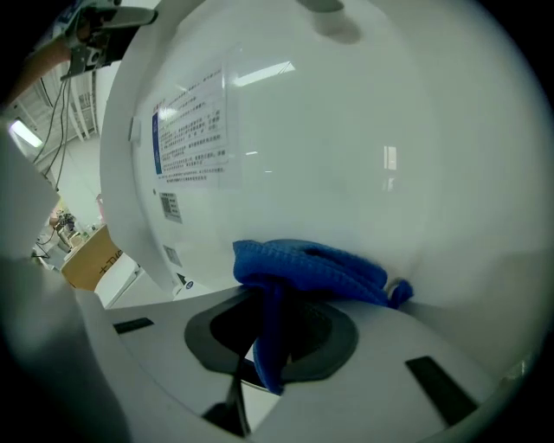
The camera is separated from the spot at pixel (248, 118) by 11.4cm.
The segment joining the spot at pixel (349, 143) and the spot at pixel (248, 118) has a length of 10.3cm.
The photo places the spot at pixel (270, 272) at a depth of 10.0cm.
